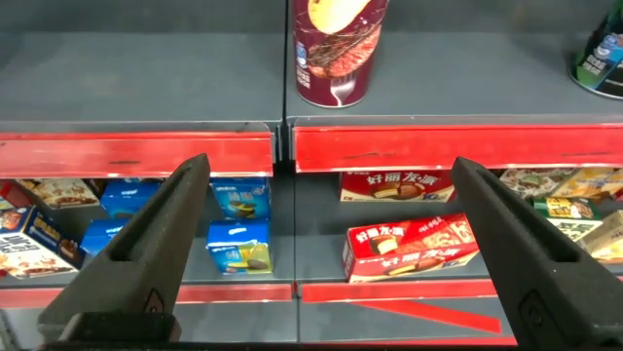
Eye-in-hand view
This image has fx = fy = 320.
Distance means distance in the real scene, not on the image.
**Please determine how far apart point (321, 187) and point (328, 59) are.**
44.2 centimetres.

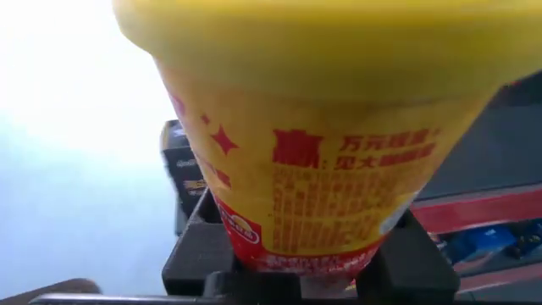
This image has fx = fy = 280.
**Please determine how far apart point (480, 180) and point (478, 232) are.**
7.6 centimetres.

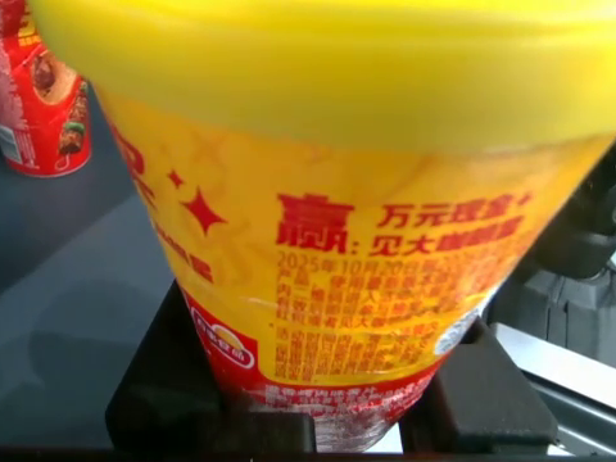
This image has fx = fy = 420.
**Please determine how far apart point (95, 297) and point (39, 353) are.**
4.8 centimetres.

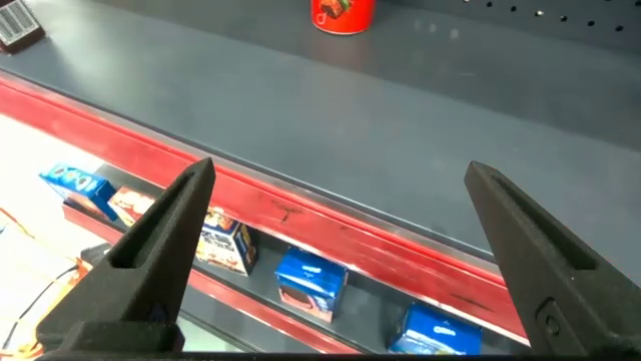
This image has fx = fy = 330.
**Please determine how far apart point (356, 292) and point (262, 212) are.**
36.0 centimetres.

